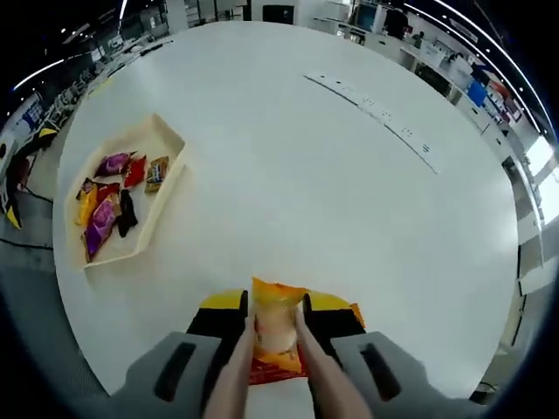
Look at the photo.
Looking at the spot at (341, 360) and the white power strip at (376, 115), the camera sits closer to the spot at (341, 360).
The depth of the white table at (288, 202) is 17.0 centimetres.
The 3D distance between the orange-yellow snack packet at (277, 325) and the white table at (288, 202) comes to 10.7 centimetres.
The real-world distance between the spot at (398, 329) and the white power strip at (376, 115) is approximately 29.9 centimetres.
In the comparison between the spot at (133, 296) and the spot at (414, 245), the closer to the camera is the spot at (133, 296).
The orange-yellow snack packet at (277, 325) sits 10.7 centimetres from the camera.
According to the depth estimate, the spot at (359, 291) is 13.8 centimetres from the camera.
